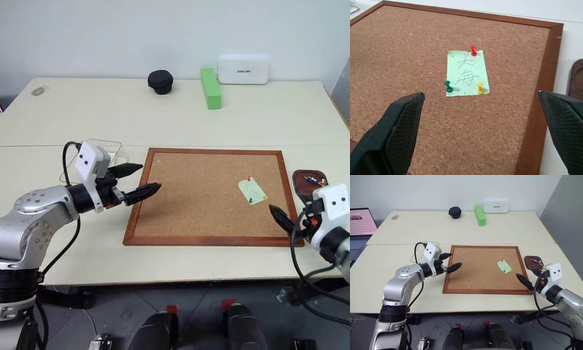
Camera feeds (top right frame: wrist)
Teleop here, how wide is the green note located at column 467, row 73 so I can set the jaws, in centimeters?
5.0 cm.
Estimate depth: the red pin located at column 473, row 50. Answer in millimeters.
231 mm.
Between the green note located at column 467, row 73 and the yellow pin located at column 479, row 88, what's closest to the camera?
The yellow pin.
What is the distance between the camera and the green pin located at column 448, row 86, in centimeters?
19.3 cm.
